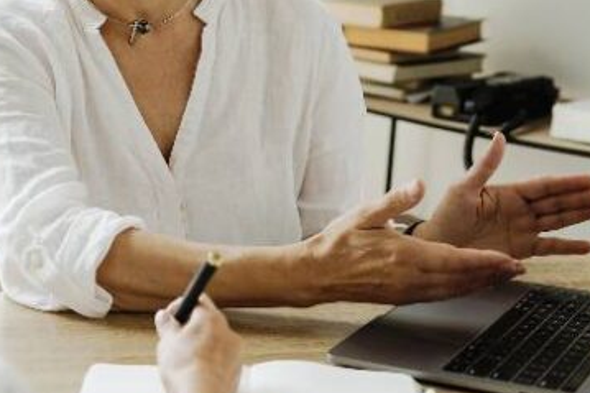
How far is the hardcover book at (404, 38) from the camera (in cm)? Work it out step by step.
Opposite edges: (347, 42), (483, 31)
Physical size ≈ 27.9 cm
Size in the image = √((483 - 347)² + (42 - 31)²) = 136 px
Focal length ≈ 1420 px
Distance from the camera = focal length × physical size / size in the image = 1420 × 27.9 / 136 = 291.3 cm
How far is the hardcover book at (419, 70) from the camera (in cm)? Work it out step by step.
Opposite edges: (356, 71), (483, 66)
Physical size ≈ 26.0 cm
Size in the image = √((483 - 356)² + (71 - 66)²) = 127 px
Distance from the camera = focal length × physical size / size in the image = 1420 × 26.0 / 127 = 290.7 cm
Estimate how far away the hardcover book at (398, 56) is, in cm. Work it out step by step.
Opposite edges: (351, 50), (459, 54)
Physical size ≈ 22.3 cm
Size in the image = √((459 - 351)² + (54 - 50)²) = 108 px
Distance from the camera = focal length × physical size / size in the image = 1420 × 22.3 / 108 = 293.2 cm
